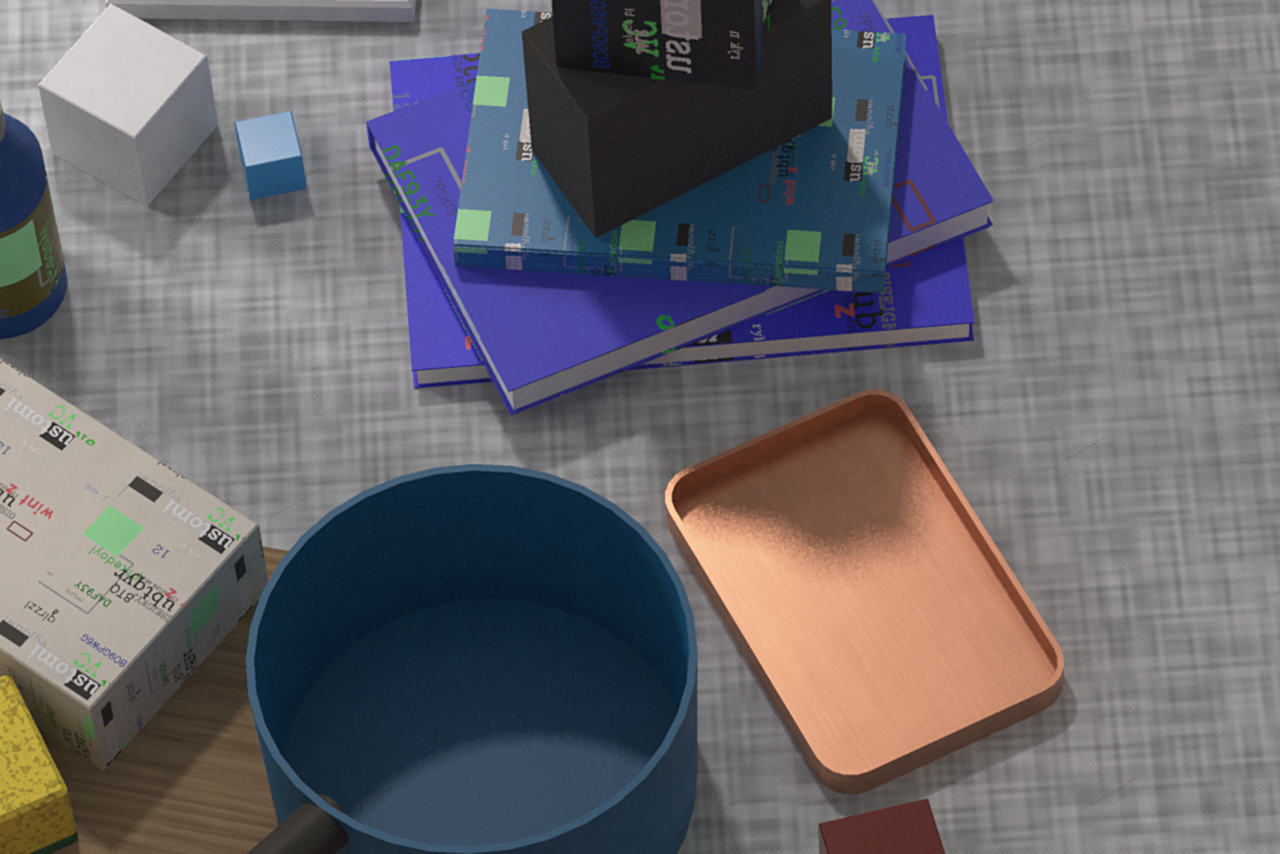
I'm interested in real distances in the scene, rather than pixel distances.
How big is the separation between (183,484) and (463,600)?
12.0 cm

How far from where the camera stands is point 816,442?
2.412 metres

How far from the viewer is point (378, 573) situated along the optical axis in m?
2.340

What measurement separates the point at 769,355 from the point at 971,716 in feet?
0.617

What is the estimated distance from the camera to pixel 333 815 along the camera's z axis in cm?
222.0

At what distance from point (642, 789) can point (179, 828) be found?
206 mm

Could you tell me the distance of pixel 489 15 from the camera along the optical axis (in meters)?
2.479

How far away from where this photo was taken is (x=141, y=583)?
7.649 ft

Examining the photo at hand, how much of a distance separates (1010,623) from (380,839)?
294 mm

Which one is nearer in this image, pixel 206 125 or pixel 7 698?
pixel 7 698

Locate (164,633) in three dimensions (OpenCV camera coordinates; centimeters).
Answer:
(-18.4, 8.0, 232.3)

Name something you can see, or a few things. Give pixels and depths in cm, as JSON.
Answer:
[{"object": "tray", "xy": [864, 591], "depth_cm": 237.4}, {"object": "box", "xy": [668, 124], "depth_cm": 238.1}]

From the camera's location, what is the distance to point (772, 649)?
236.1 cm

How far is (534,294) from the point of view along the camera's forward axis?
242.1cm

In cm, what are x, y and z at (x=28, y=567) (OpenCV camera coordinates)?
(-23.8, 5.5, 233.7)

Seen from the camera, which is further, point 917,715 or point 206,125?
point 206,125

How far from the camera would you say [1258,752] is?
7.650ft
